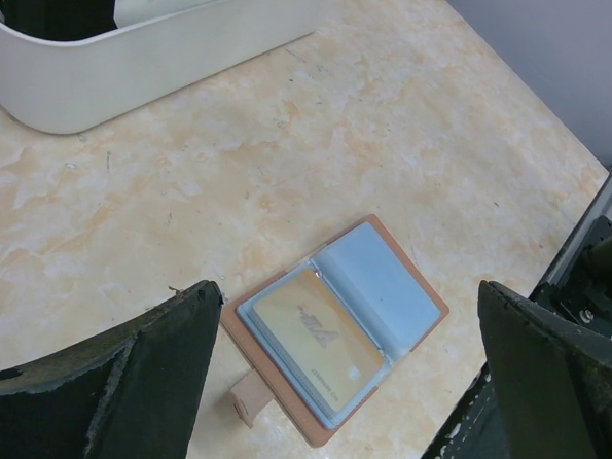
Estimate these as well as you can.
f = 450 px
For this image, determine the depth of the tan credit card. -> 0.296 m
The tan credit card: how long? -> 0.085 m
